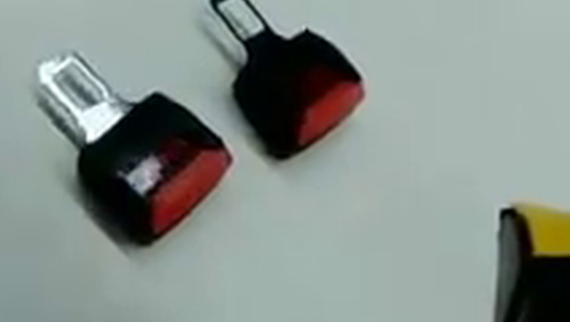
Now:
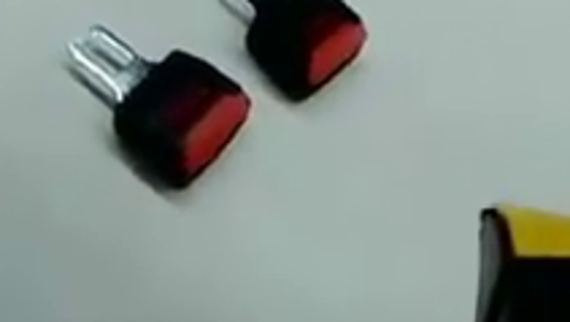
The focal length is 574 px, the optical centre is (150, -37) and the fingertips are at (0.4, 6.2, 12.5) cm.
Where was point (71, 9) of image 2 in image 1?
[44, 28]
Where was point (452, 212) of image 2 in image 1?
[431, 288]
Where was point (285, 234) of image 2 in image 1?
[252, 301]
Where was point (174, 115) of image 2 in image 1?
[146, 164]
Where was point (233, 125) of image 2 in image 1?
[210, 182]
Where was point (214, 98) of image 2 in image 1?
[192, 151]
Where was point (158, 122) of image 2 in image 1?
[128, 170]
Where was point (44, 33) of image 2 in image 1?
[14, 52]
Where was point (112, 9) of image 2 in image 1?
[87, 34]
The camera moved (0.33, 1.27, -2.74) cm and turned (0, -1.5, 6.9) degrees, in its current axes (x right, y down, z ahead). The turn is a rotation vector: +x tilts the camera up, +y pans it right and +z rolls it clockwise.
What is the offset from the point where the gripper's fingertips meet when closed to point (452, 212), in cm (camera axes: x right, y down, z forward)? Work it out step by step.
Match in image 1: (431, 288)
Lens distortion: too large to triangulate
Estimated depth: about 23.4 cm
Right of the camera: about 14.8 cm
Down from the camera: about 12.2 cm
Offset = (right, down, depth) - fingertips = (14.8, 12.2, 23.4) - (0.4, 6.2, 12.5) = (14.4, 6.0, 10.9) cm
Would closing now pinch that exact spot? no
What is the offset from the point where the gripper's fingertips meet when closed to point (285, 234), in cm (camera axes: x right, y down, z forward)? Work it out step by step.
Match in image 1: (252, 301)
Lens distortion: too large to triangulate
Estimated depth: about 22.7 cm
Right of the camera: about 5.9 cm
Down from the camera: about 11.8 cm
Offset = (right, down, depth) - fingertips = (5.9, 11.8, 22.7) - (0.4, 6.2, 12.5) = (5.5, 5.6, 10.2) cm
Would closing now pinch that exact spot? no
